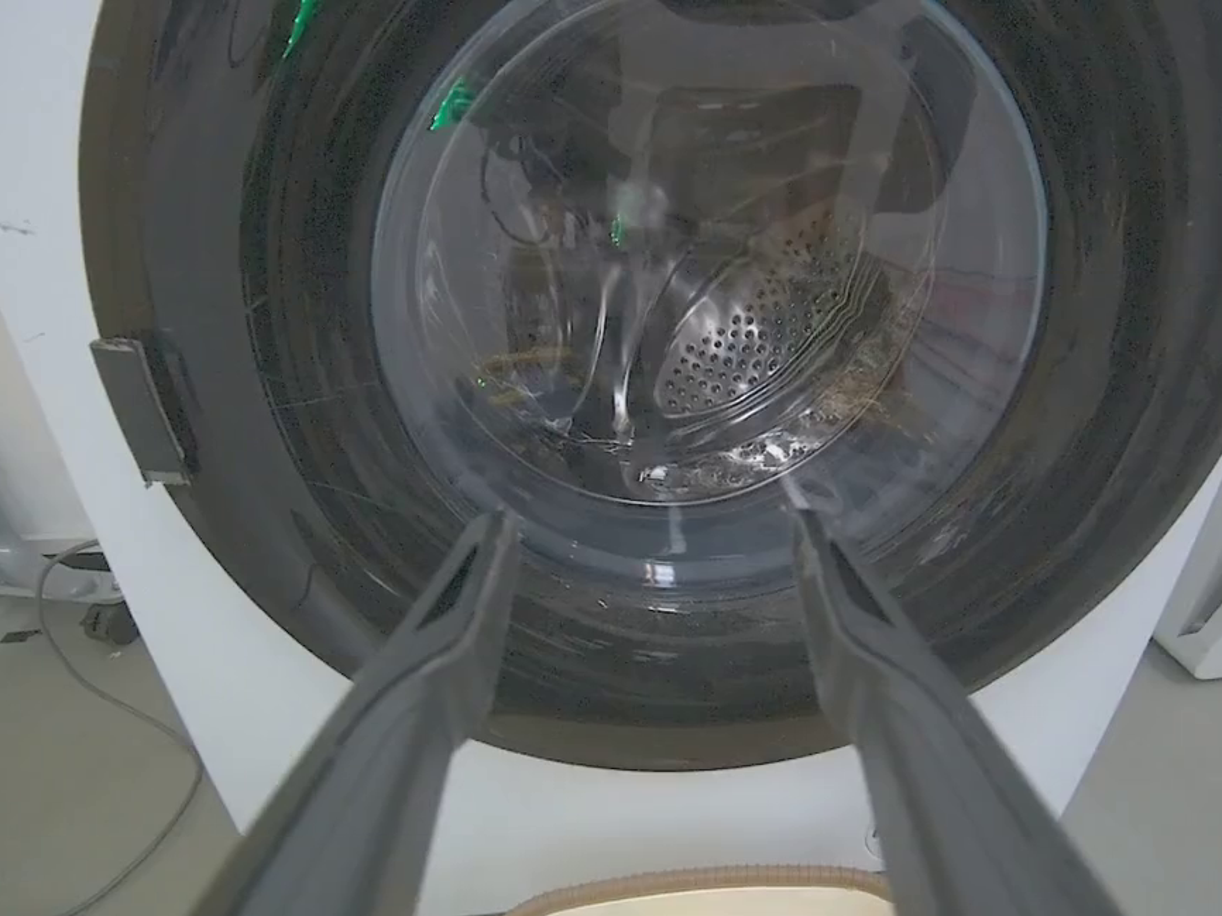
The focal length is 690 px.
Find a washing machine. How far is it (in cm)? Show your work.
Location: (635, 270)
Edges: (62, 458), (1221, 458)
Span in pixels = 1221 - 62 = 1159 px
Physical span ≈ 54.5 cm
Depth = focal length · physical span / span in pixels = 690 · 54.5 / 1159 = 32.4 cm
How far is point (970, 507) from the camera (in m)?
0.361
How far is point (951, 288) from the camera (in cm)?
34.5
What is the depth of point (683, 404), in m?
0.375
